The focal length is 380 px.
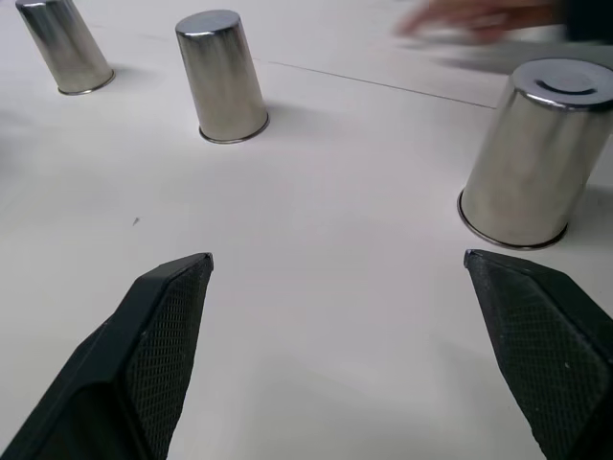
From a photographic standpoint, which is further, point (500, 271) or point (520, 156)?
point (520, 156)

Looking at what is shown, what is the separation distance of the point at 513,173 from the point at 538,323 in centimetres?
13.1

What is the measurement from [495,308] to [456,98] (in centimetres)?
25.6

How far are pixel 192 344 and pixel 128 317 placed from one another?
0.02 m

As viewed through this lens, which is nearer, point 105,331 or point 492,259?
point 105,331

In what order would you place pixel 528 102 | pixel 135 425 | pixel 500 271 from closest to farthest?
1. pixel 135 425
2. pixel 500 271
3. pixel 528 102

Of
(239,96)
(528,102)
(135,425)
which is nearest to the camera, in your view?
(135,425)

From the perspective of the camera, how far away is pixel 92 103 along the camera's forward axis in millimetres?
347

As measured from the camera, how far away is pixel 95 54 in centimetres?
36.4

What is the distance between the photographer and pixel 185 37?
240 millimetres

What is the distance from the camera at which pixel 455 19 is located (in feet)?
1.01

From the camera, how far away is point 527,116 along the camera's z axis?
16.4 cm

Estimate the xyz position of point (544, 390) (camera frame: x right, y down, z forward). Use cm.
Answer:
(4.5, 3.0, 6.9)

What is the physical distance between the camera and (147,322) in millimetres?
65

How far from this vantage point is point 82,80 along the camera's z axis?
1.183 ft

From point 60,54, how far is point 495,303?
1.335 ft

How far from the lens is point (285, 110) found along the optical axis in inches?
12.15

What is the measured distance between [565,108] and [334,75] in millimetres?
219

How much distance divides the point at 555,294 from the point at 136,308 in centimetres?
7.8

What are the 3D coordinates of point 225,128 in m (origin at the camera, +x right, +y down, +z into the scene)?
(-0.057, -0.075, 0.282)

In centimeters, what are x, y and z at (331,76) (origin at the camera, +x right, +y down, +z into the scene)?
(2.7, -13.7, 33.7)

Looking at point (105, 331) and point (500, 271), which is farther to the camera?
point (500, 271)

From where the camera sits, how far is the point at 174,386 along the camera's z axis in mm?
74
